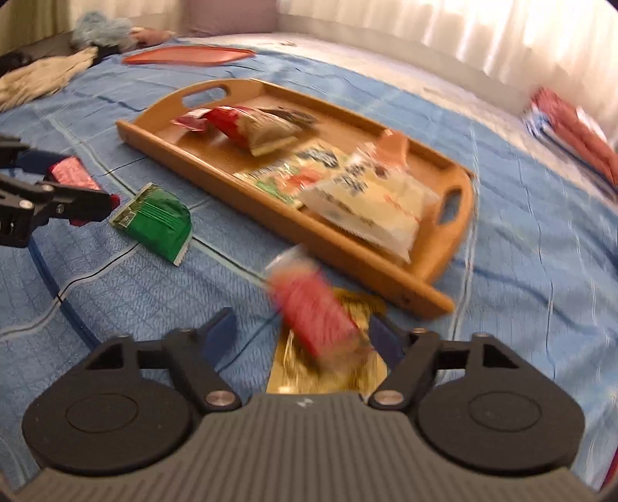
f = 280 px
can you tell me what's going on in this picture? a black robot gripper is over a blue cloth with some snack packets on it, next to a wooden tray holding more packets, while another gripper at the left holds something reddish.
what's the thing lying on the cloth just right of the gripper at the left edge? it's a small green packet.
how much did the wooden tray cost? i can't tell its price from a photo.
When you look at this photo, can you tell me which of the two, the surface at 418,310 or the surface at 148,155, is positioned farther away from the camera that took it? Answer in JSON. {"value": "surface at 148,155"}
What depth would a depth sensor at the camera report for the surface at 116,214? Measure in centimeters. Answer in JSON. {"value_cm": 18.8}
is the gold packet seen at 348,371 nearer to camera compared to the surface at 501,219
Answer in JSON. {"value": true}
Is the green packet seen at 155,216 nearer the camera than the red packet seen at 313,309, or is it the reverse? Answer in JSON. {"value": "red packet"}
